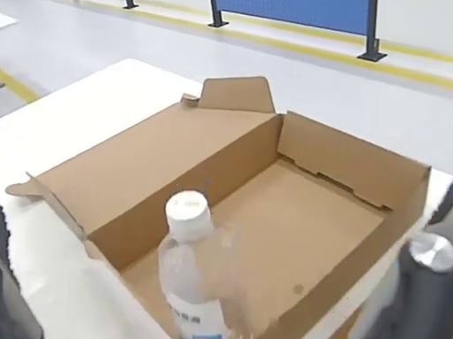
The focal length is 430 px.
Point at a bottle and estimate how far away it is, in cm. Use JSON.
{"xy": [199, 264], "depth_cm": 30.9}
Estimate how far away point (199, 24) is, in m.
3.824
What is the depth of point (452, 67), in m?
2.334
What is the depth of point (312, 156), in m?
0.562
